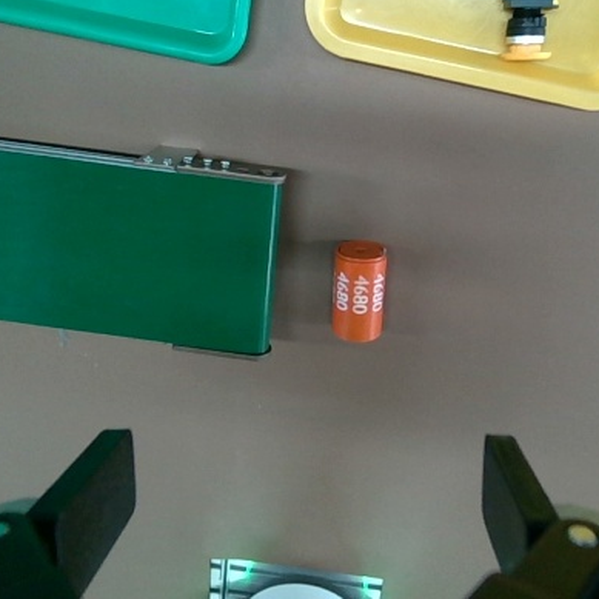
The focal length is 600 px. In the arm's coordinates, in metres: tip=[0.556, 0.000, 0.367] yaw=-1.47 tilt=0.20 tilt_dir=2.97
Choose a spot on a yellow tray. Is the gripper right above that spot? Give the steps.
Yellow tray: pixel (391, 5)
Spot straight below the gripper: (359, 170)
Offset right in the image ≈ 0.028 m
Offset up in the image ≈ 0.134 m
Image right, in the arm's axes = (cos(yaw), sin(yaw)) = (cos(-1.47), sin(-1.47)) = (0.101, -0.995)
Image up, in the arm's axes = (-sin(yaw), cos(yaw)) = (0.995, 0.101)
Move = offset right × image right + offset up × image up = 0.028 × (0.101, -0.995) + 0.134 × (0.995, 0.101) = (0.136, -0.014) m
New position = tip + move = (0.556, 0.000) + (0.136, -0.014) = (0.692, -0.014) m
Length of the move = √(0.136² + (-0.014)²) = 0.137 m
Lined up (within 0.02 m)? 0.137 ≥ 0.02, so no
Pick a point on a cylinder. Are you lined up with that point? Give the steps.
Cylinder: pixel (361, 259)
Spot straight below the gripper: (359, 170)
Offset right in the image ≈ 0.002 m
Offset up in the image ≈ -0.070 m
Image right, in the arm's axes = (cos(yaw), sin(yaw)) = (cos(-1.47), sin(-1.47)) = (0.101, -0.995)
Image up, in the arm's axes = (-sin(yaw), cos(yaw)) = (0.995, 0.101)
Move = offset right × image right + offset up × image up = 0.002 × (0.101, -0.995) + (-0.070) × (0.995, 0.101) = (-0.069, -0.009) m
New position = tip + move = (0.556, 0.000) + (-0.069, -0.009) = (0.487, -0.009) m
Length of the move = √((-0.069)² + (-0.009)²) = 0.070 m
Lined up (within 0.02 m)? 0.070 ≥ 0.02, so no
